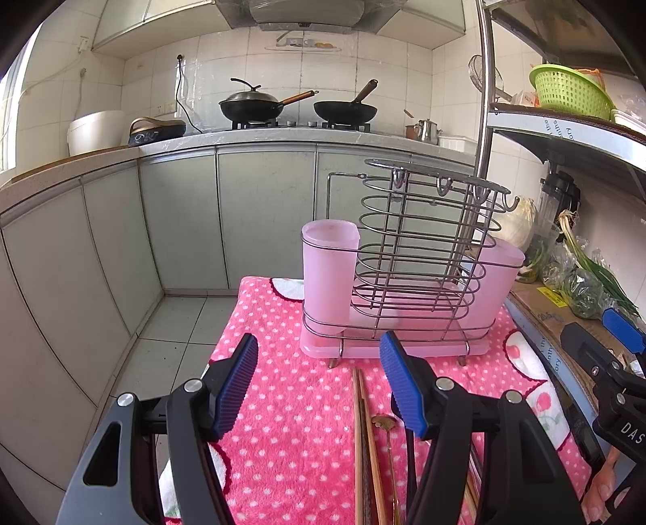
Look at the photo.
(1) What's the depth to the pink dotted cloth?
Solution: 0.199 m
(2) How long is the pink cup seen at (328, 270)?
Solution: 0.135 m
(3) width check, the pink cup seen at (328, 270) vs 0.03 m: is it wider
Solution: yes
